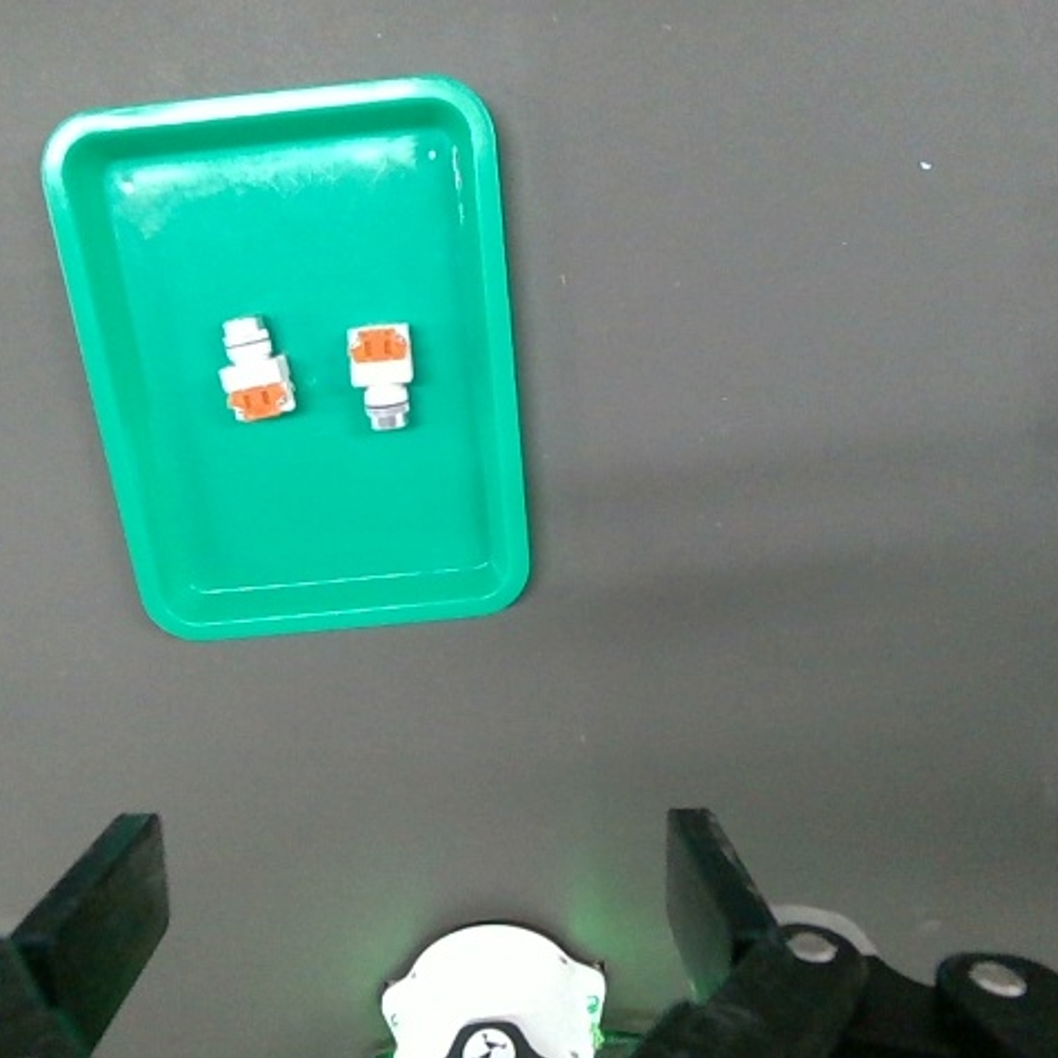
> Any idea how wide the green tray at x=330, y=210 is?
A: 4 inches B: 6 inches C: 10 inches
C
